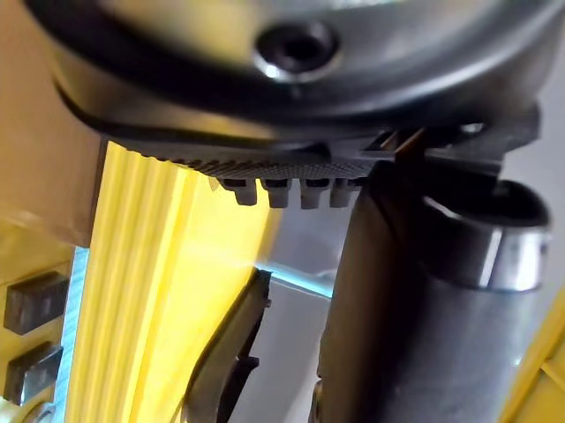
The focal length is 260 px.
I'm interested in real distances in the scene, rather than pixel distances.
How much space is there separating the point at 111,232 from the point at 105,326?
0.223 feet

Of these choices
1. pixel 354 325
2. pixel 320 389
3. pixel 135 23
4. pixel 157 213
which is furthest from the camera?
pixel 157 213

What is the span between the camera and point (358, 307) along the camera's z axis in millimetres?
61

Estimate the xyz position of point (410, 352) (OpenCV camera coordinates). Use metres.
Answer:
(0.022, 0.024, 0.050)

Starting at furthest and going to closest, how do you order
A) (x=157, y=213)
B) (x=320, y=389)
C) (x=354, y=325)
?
1. (x=157, y=213)
2. (x=320, y=389)
3. (x=354, y=325)

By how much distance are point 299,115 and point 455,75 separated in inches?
0.99

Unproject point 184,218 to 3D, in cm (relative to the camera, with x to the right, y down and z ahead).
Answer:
(-6.5, -0.3, 15.6)

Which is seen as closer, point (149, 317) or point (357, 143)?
point (357, 143)

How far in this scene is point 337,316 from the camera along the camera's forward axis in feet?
0.233

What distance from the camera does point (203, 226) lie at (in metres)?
0.185

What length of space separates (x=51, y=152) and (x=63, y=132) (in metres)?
0.015

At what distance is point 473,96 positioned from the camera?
0.044m

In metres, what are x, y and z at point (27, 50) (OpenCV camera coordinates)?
(-0.155, -0.101, 0.148)

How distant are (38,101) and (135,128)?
167mm

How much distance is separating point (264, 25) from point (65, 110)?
176mm

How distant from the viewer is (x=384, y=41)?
0.128 feet

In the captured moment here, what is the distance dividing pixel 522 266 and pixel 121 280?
183 mm

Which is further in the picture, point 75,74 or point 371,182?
point 371,182

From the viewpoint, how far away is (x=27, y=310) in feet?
2.389

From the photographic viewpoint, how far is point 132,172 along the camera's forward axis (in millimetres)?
136

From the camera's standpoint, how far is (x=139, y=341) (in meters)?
0.170

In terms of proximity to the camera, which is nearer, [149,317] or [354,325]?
[354,325]

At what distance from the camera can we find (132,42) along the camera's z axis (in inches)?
1.58
